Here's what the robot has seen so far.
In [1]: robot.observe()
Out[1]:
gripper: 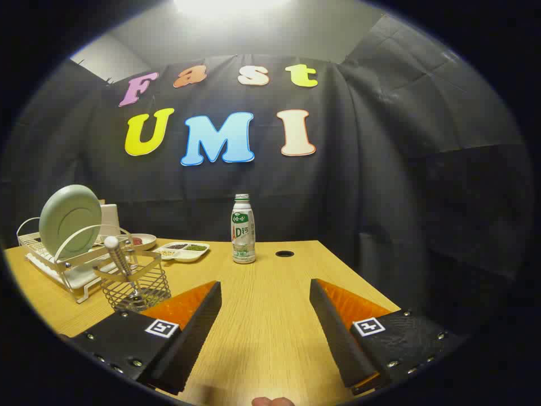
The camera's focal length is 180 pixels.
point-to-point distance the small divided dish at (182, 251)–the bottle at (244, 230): 21.6 centimetres
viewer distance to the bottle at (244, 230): 43.9 centimetres
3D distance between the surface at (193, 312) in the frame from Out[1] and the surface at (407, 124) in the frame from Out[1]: 87.5 centimetres
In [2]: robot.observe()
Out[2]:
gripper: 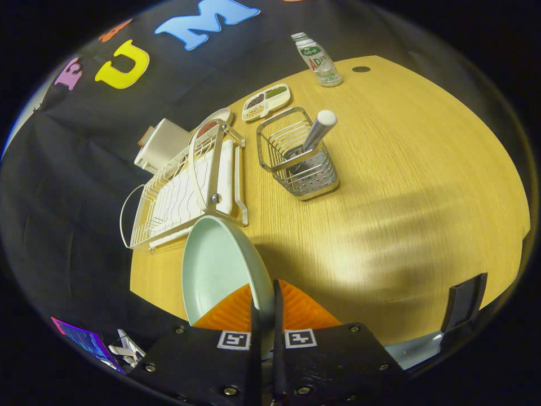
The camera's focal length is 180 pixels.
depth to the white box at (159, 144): 50.6 centimetres
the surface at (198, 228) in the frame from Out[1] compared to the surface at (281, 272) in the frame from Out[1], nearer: the surface at (281, 272) in the frame from Out[1]
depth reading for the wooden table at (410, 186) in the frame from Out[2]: 17.4 centimetres
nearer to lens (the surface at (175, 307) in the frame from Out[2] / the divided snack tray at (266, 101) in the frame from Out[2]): the surface at (175, 307) in the frame from Out[2]
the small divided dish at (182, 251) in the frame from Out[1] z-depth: 48.2 centimetres
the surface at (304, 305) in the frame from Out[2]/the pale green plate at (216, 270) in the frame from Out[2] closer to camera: the surface at (304, 305) in the frame from Out[2]
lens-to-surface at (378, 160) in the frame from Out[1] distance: 67.5 centimetres
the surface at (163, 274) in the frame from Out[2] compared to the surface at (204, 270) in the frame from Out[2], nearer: the surface at (204, 270) in the frame from Out[2]
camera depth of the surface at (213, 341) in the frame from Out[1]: 14.1 centimetres
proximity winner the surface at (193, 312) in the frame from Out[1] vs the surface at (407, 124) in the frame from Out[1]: the surface at (193, 312) in the frame from Out[1]
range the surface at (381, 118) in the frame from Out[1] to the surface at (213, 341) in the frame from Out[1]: 97.8 centimetres
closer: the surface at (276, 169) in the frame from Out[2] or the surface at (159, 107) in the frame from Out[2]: the surface at (276, 169) in the frame from Out[2]
